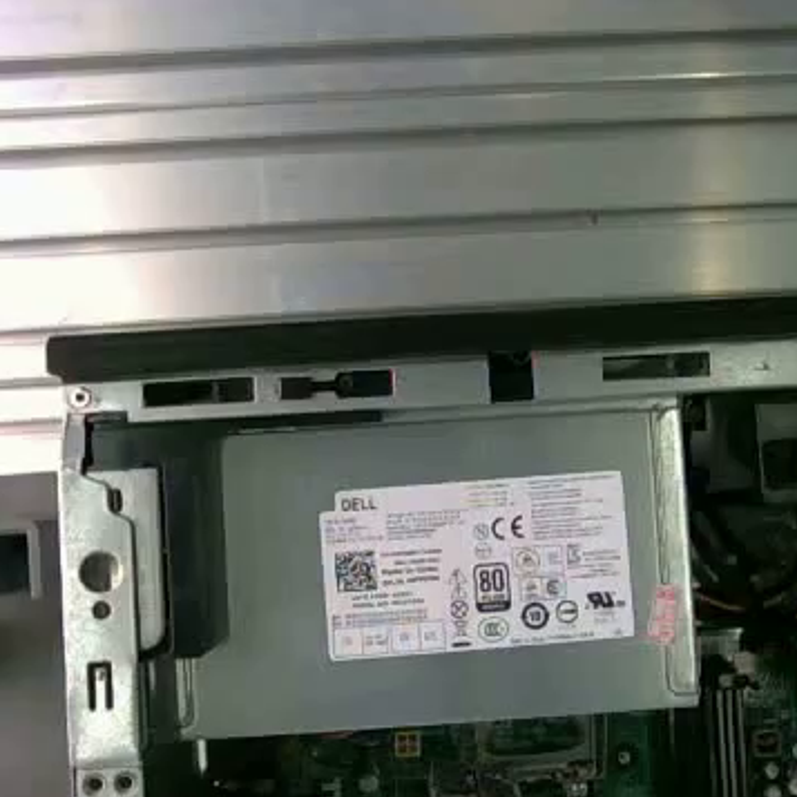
How wide is the grey box from the gripper's point of view in centimetres? Digits only.
Answer:
7.6
What's the end-to-end length of the grey box in centimetres? Digits only.
Answer:
11.6
For the slatted table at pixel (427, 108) and the grey box, which is farther from the camera?
Answer:
slatted table
Distance, the grey box at pixel (449, 574) to the slatted table in centimetres? Digits only.
Answer:
24.3
